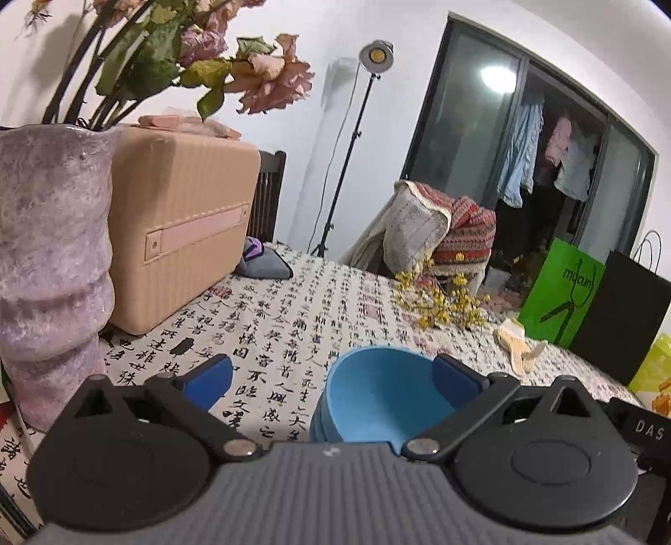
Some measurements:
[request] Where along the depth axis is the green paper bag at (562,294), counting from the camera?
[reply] Its depth is about 67.9cm.
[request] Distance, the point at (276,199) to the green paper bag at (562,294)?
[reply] About 106.9cm.
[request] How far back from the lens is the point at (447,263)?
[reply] 125.4cm, roughly.
